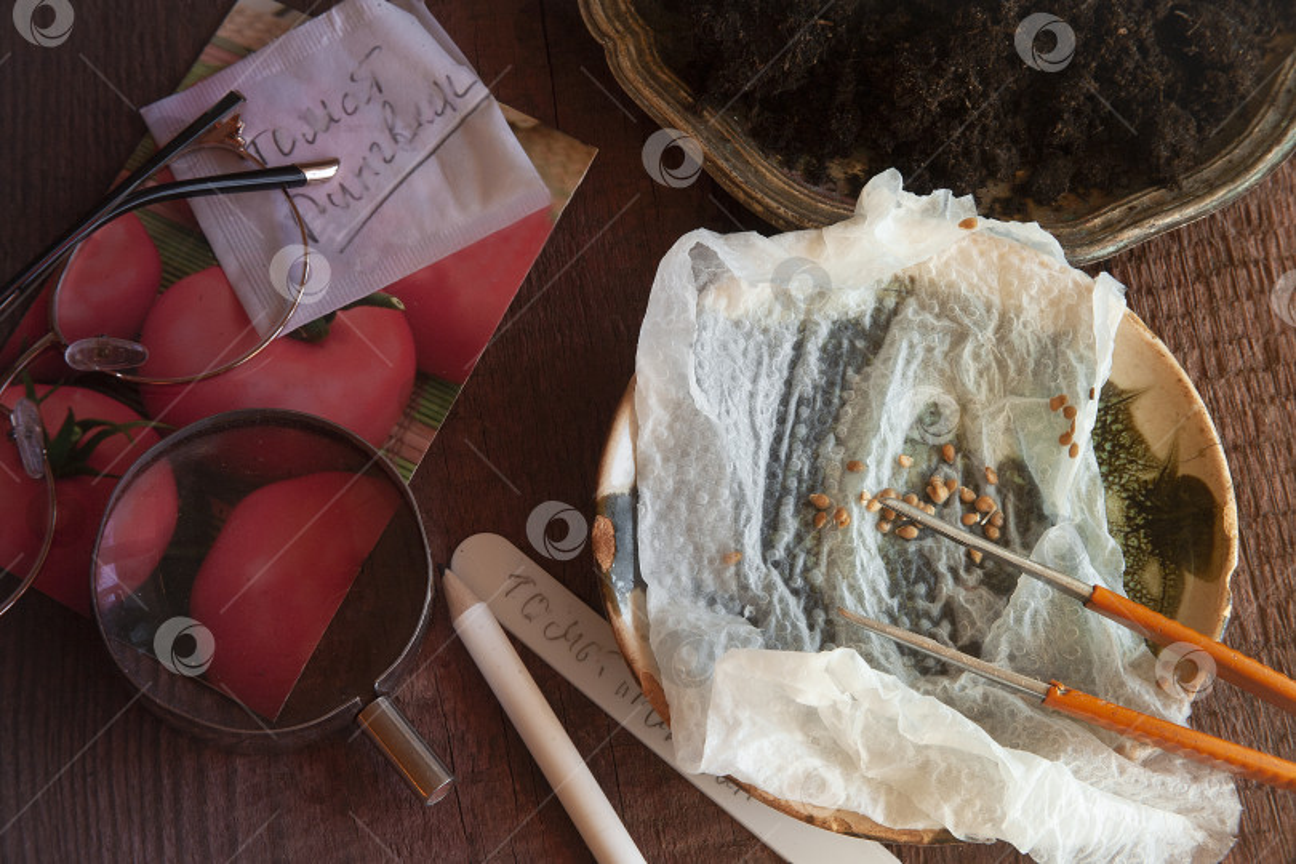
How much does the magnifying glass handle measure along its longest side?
2.4 centimeters
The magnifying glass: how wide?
6.7 centimeters
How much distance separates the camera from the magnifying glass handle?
30.1 centimeters
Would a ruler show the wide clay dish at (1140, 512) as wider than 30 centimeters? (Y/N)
N
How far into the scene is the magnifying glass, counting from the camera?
29.9 centimeters
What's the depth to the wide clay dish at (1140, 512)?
31.3 centimeters
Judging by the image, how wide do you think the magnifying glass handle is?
0.8 centimeters
